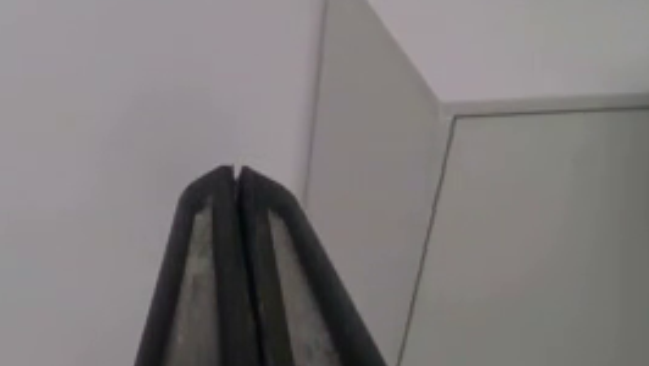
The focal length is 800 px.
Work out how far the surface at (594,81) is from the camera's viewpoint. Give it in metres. 0.506 m
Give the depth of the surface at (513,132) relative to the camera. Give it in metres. 0.490 m
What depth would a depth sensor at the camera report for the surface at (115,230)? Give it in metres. 0.777 m
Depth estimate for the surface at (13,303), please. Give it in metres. 0.792 m
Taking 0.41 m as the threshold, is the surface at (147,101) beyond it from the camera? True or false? True
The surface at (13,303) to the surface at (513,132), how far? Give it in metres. 0.551 m
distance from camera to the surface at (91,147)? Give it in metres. 0.721 m
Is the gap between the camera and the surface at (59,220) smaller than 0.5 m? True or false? False
